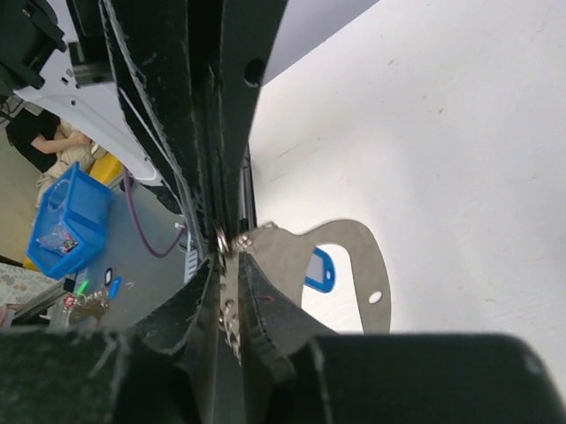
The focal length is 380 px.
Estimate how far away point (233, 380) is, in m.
0.453
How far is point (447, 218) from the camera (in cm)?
37.4
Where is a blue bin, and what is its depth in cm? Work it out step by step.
Position in the image: (73, 205)
Edge pixels: (55, 278), (87, 175)
Span in pixels = sqrt((87 - 55)**2 + (278 - 175)**2) = 108 px
Physical span ~ 25.5 cm
Depth = focal length * physical span / span in pixels = 380 * 25.5 / 108 = 89.7 cm
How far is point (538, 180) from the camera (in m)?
0.337
